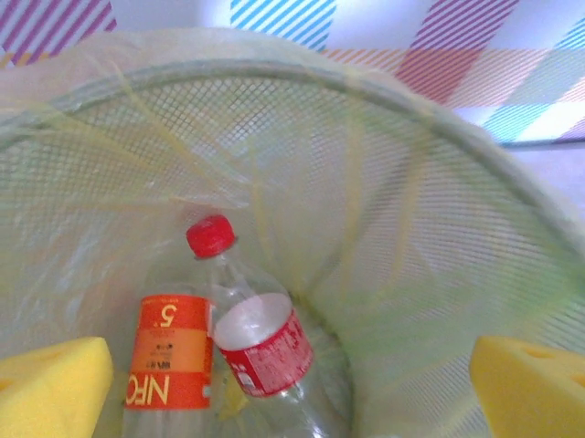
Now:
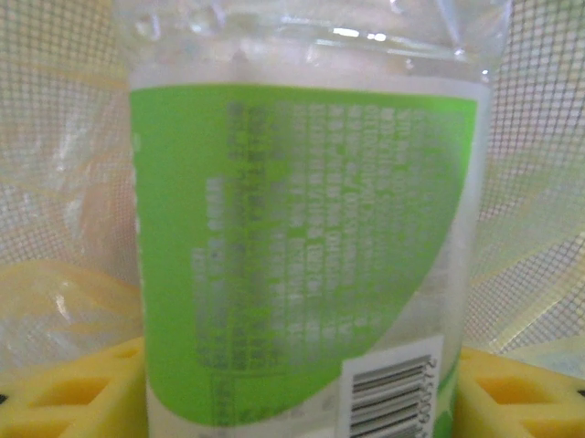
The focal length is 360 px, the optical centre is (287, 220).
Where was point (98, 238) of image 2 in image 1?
[90, 327]
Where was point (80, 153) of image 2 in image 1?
[87, 258]
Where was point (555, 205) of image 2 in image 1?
[476, 315]
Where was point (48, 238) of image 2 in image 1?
[50, 333]
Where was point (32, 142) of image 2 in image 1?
[52, 256]
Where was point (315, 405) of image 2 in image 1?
out of view
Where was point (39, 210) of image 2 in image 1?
[47, 310]
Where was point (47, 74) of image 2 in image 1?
[74, 206]
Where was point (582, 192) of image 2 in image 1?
[493, 309]
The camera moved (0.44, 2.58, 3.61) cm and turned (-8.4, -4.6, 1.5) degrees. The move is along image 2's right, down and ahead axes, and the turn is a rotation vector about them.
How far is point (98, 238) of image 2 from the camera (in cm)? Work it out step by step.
Same point in image 1: (90, 327)
Lens distortion: small
With the camera's turn undone = (90, 327) rotated by (8.4, 4.6, -1.5) degrees = (134, 273)
Parallax in x = 134 − 98 = 36 px
Pixels from centre = 134 − 287 = -153 px
Depth = (focal length × move right − pixels from centre × move ahead) / parallax = (360 × 0.44 − (-153) × 3.61) / 36 = (158.4 − (-552.33)) / 36 = 710.73 / 36 = 19.7 cm
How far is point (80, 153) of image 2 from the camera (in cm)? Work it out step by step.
Same point in image 1: (87, 258)
Lens distortion: small
With the camera's turn undone = (87, 258) rotated by (8.4, 4.6, -1.5) degrees = (125, 209)
Parallax in y = 209 − 153 = 56 px
Pixels from centre = 209 − 220 = -11 px
Depth = (focal length × move down − pixels from centre × move ahead) / parallax = (360 × 2.58 − (-11) × 3.61) / 56 = (928.8 − (-39.71)) / 56 = 968.51 / 56 = 17.3 cm
